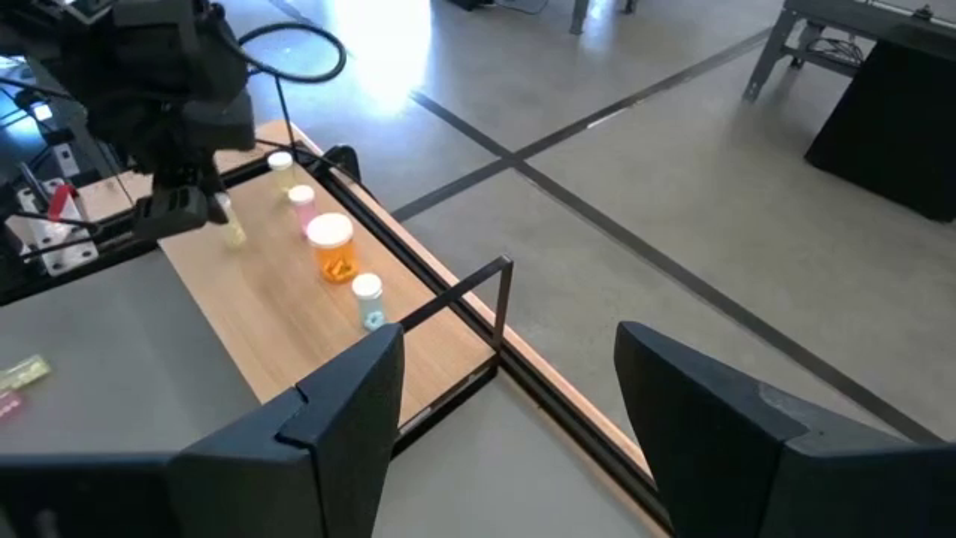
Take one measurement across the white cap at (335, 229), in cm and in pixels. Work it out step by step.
True size ≈ 4.5 cm
Opposite edges: (306, 235), (352, 226)
Size in pixels = √((352 - 306)² + (235 - 226)²) = 47 px
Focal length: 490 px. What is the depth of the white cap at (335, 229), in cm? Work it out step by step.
Depth = focal length × true size / size in pixels = 490 × 4.5 / 47 = 46.9 cm
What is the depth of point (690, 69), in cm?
282.2
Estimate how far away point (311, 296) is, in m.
0.509
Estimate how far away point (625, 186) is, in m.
2.074
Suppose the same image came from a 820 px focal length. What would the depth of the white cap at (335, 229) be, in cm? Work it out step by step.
Depth = focal length × true size / size in pixels = 820 × 4.5 / 47 = 78.5 cm
